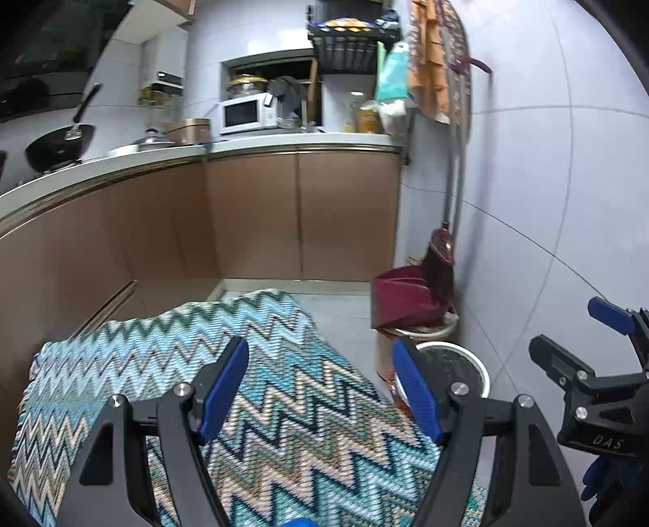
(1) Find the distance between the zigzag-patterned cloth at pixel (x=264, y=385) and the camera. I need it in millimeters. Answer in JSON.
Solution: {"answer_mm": 288}
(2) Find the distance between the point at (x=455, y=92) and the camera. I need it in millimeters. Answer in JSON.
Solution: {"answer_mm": 508}
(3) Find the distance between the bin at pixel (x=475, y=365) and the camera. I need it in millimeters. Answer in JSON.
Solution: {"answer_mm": 538}
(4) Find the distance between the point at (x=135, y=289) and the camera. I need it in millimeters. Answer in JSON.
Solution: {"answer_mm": 632}
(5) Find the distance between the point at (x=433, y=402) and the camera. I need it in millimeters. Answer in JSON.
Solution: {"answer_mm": 68}
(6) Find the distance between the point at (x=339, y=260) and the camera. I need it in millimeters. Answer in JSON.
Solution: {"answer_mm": 1218}
